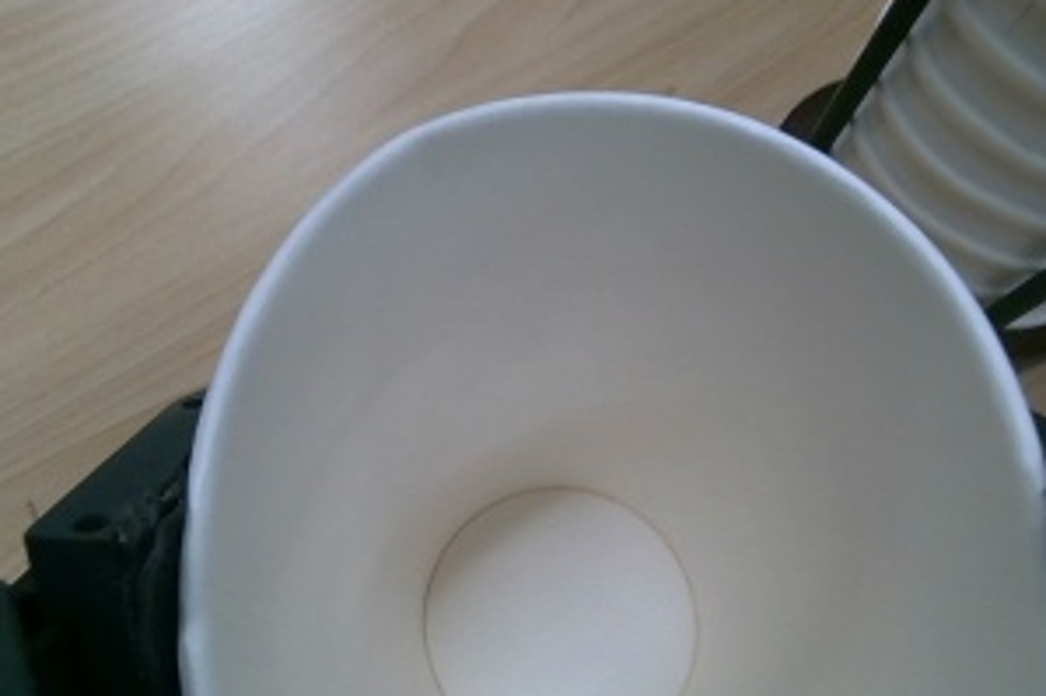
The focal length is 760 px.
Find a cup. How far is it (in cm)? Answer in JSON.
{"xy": [561, 634], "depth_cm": 15.1}
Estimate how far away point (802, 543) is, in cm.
10.1
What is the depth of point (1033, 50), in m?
0.144
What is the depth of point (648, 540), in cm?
15.3
